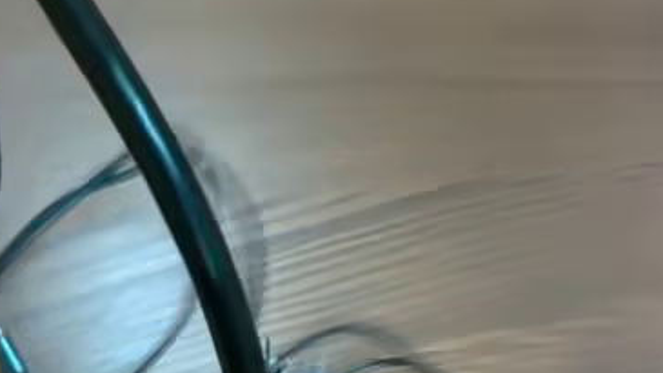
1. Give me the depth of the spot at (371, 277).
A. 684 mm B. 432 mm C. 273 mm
B. 432 mm
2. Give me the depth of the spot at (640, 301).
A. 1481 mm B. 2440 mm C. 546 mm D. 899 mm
C. 546 mm
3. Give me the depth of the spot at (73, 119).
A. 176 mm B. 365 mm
B. 365 mm
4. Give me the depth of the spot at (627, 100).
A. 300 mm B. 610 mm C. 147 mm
B. 610 mm
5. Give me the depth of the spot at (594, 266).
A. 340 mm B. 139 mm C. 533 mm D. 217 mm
C. 533 mm
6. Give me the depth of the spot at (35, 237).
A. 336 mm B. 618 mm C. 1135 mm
A. 336 mm
